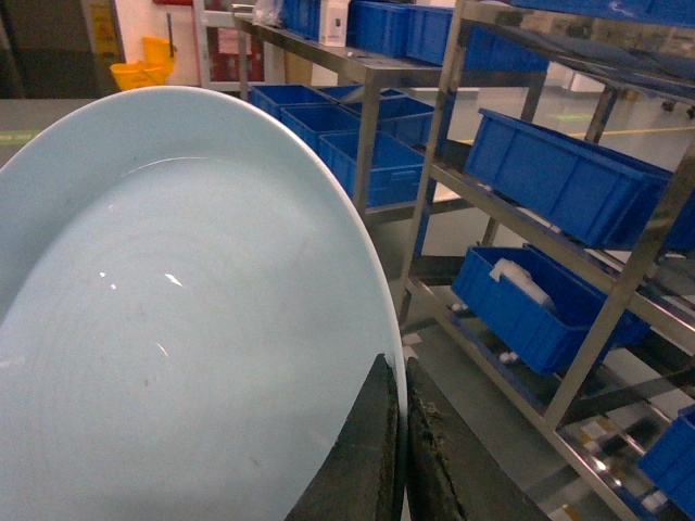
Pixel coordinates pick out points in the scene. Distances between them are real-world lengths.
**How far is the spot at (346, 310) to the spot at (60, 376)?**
104 millimeters

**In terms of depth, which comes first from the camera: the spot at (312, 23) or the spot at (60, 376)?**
The spot at (60, 376)

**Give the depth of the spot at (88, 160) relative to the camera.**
142 millimeters

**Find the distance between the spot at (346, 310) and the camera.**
101 millimeters

